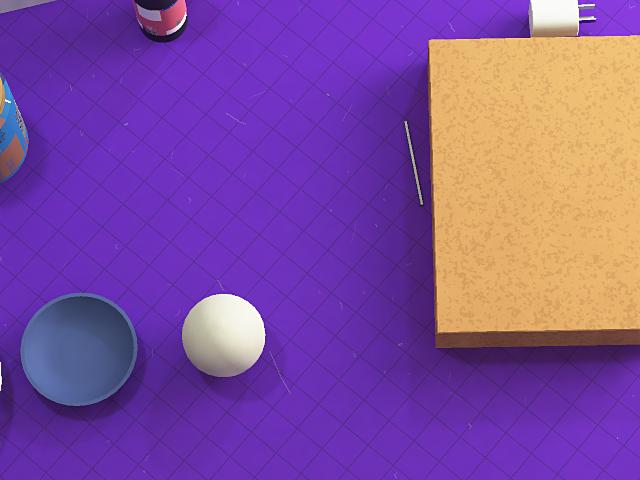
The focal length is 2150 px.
1. What's the z-distance of the ball at x=223, y=335 from the camera?
Looks like 5.5 feet.
2. Could you estimate how far the bowl at x=79, y=349 is from the camera?
Maybe 5.8 feet.
3. Give the depth of the plug at x=556, y=18 relative to the camera.
Somewhere near 5.9 feet.
4. Where along the depth axis is pixel x=488, y=174, counting from the camera?
Roughly 5.7 feet.
